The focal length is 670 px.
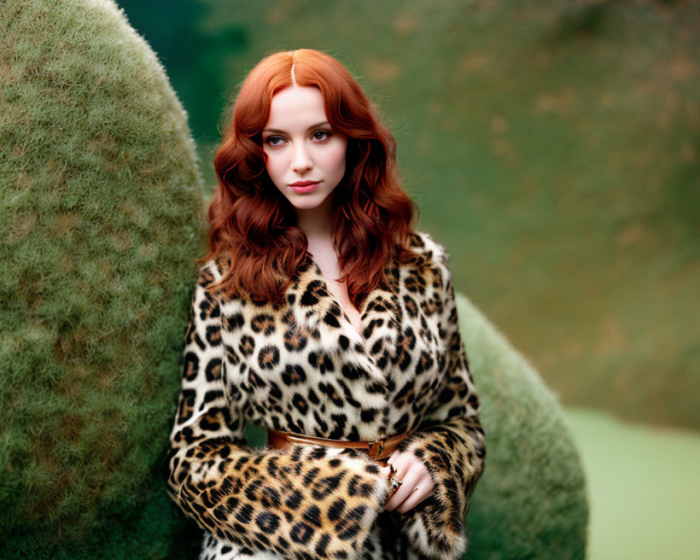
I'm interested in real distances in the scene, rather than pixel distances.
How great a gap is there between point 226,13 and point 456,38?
1.32 m

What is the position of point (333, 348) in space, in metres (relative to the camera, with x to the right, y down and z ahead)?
(-0.03, 0.12, 1.21)

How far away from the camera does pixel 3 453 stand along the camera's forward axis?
111 cm

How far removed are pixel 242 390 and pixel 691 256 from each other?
3333mm

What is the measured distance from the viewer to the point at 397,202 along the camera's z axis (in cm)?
139

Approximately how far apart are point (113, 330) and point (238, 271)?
261 millimetres

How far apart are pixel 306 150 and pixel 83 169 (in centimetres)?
41

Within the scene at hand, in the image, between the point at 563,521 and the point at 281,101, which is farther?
the point at 563,521

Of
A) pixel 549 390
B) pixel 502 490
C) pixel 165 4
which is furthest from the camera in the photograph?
pixel 165 4

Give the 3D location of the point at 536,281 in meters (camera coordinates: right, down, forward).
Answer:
(1.11, 0.01, 3.99)

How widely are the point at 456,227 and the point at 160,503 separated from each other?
2.99 m

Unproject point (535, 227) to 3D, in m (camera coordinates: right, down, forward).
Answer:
(1.10, -0.31, 3.97)

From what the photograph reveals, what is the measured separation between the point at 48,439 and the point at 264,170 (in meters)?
0.62

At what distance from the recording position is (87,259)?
124 cm

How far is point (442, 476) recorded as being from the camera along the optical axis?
1.27 metres

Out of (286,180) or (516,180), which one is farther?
(516,180)

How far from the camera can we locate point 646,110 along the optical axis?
3830 millimetres

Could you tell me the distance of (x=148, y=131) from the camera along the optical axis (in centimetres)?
133

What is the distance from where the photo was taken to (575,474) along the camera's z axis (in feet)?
6.40

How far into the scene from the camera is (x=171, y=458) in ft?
4.16

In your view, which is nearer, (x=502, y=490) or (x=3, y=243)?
(x=3, y=243)

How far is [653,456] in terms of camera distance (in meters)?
3.28

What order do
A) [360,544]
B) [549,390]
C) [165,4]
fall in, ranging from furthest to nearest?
[165,4] → [549,390] → [360,544]
